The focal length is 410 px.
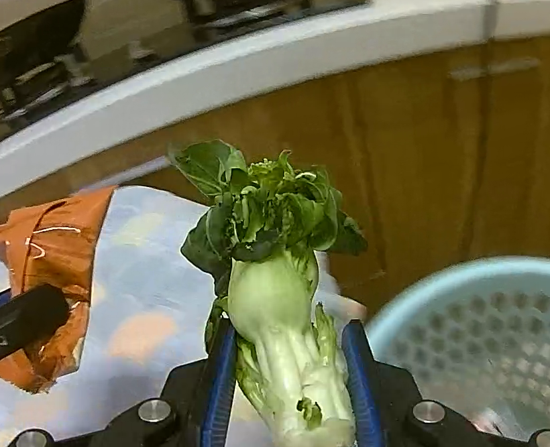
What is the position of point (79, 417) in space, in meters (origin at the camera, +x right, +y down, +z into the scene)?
(-0.136, 0.132, 0.238)

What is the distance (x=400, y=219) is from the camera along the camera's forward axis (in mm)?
583

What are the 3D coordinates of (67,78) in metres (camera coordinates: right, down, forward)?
(-0.401, -0.280, 0.691)

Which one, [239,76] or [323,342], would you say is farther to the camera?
[239,76]

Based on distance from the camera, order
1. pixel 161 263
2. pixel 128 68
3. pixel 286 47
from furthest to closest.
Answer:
pixel 128 68
pixel 286 47
pixel 161 263

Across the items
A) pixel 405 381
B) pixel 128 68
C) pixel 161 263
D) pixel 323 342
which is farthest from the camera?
pixel 128 68

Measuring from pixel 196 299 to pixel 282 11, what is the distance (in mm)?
445

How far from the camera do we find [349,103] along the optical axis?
0.472 m

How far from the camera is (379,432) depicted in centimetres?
7.4

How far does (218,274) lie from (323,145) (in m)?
0.394

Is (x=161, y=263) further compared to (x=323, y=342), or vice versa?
(x=161, y=263)

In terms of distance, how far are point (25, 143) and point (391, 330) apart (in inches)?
17.69

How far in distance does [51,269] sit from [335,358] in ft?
0.376

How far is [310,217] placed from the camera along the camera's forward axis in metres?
0.118

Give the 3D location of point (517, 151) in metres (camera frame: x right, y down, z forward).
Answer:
(0.362, -0.111, 0.537)

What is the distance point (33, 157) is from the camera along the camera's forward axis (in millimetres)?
440

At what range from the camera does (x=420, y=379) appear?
34.7cm

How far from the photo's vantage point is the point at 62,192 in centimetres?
48.8

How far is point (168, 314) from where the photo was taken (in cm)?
29.2

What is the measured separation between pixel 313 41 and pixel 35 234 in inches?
14.16

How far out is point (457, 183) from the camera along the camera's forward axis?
556mm

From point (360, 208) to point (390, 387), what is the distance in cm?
48.7
